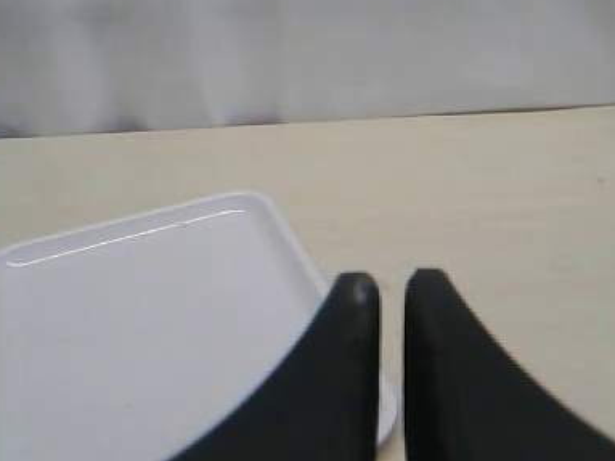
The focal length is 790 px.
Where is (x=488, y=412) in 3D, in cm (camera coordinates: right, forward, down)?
(1.8, 7.8, 1.7)

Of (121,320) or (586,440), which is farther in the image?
(121,320)

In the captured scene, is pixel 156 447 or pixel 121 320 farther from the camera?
pixel 121 320

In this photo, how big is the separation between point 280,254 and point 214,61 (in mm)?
224

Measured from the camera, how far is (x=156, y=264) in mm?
554

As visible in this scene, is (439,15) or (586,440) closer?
(586,440)

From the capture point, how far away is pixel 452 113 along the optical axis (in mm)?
726

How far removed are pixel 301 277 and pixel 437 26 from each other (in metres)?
0.282

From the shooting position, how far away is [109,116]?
72.1 centimetres

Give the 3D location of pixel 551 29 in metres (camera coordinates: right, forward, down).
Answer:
(0.217, 0.678, -0.178)

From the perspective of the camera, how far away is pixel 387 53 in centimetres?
68.9

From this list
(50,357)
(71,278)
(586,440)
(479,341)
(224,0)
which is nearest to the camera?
(586,440)

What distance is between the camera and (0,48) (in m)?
0.682

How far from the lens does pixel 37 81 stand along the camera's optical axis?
27.55 inches

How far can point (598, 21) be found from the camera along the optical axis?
0.673m

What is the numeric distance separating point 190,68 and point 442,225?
27.5 cm

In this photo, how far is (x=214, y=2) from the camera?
659mm

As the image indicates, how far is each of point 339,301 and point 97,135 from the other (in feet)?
2.152

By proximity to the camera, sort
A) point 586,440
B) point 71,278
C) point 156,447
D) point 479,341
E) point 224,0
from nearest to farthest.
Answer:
point 586,440, point 479,341, point 156,447, point 71,278, point 224,0

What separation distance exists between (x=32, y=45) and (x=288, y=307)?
348mm

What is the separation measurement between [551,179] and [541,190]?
0.067ft

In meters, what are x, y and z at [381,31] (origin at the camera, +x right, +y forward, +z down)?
(0.064, 0.676, -0.174)

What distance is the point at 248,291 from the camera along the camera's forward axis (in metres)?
0.521
